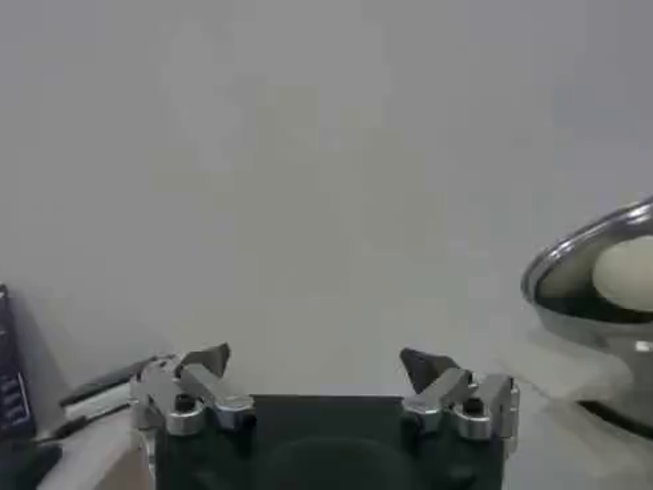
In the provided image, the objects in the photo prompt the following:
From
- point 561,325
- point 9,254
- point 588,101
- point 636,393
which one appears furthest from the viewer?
point 9,254

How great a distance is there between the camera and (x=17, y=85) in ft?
2.219

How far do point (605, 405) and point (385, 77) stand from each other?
0.475 metres

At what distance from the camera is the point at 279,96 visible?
63.6cm

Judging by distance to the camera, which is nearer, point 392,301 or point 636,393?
point 636,393

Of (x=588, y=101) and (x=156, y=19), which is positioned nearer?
(x=588, y=101)

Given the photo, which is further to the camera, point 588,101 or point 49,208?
point 49,208

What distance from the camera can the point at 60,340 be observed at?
2.373 feet

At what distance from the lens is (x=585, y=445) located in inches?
11.79

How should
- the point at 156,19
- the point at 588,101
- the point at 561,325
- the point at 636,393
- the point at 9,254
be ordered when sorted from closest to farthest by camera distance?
1. the point at 636,393
2. the point at 561,325
3. the point at 588,101
4. the point at 156,19
5. the point at 9,254

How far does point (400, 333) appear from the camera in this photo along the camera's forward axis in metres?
0.666

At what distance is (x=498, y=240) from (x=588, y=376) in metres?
0.384

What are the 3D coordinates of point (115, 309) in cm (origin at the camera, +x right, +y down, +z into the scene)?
(-35.5, 10.8, 71.0)

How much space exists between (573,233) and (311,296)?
364 mm

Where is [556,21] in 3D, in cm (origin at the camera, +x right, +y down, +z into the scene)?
(28.8, -28.1, 57.1)

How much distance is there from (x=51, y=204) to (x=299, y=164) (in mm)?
425

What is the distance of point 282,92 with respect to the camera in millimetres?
635

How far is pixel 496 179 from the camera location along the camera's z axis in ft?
2.021

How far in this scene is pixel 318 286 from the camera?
26.39 inches

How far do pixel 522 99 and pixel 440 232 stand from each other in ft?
0.663

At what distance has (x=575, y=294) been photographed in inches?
16.47

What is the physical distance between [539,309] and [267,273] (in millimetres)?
430

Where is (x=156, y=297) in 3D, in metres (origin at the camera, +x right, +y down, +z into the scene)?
(-0.280, 0.086, 0.701)
